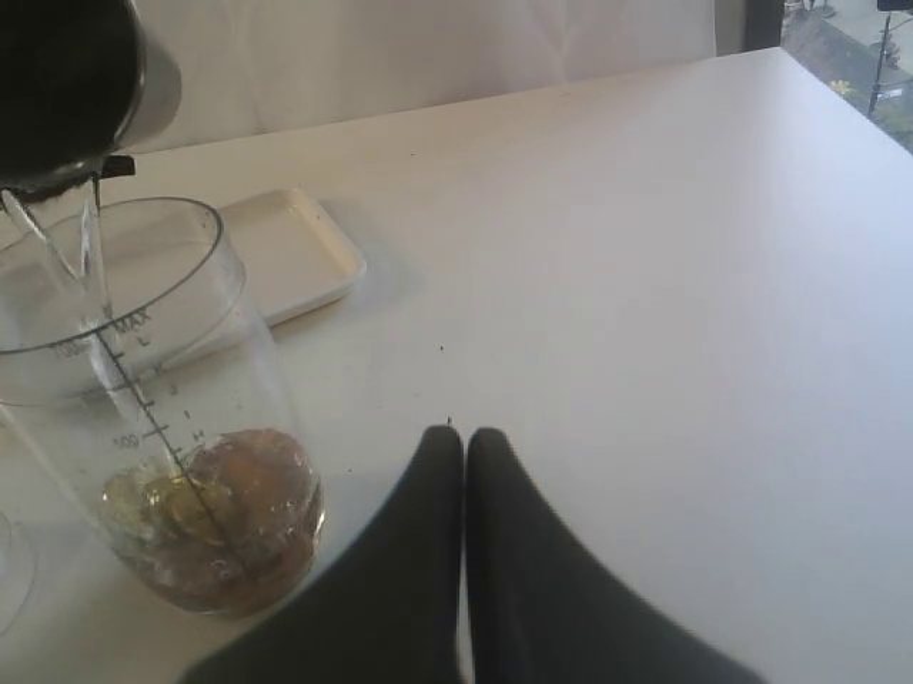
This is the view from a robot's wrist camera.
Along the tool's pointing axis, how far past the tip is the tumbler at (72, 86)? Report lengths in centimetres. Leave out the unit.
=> 11.6
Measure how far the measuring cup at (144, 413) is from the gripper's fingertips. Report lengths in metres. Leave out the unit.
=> 0.130
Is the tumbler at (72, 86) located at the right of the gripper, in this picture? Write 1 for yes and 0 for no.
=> 0
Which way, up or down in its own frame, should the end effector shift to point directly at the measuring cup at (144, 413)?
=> down
